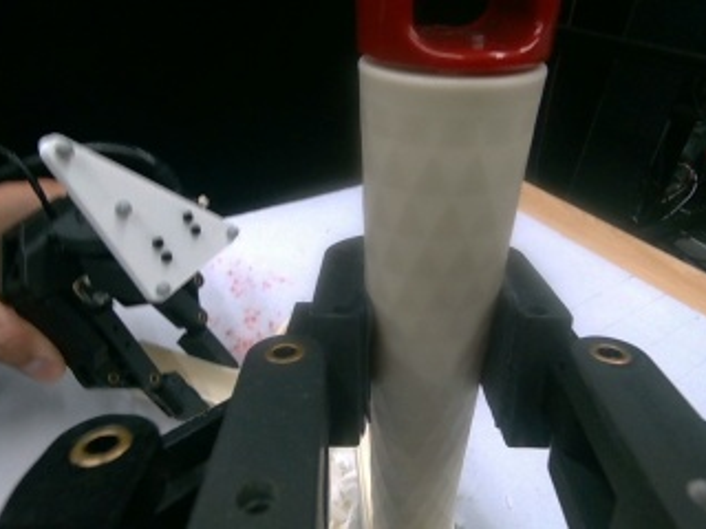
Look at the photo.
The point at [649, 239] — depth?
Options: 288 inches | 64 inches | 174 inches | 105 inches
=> 64 inches
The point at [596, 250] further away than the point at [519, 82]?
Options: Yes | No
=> Yes
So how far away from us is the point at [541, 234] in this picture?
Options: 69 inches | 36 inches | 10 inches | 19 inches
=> 19 inches
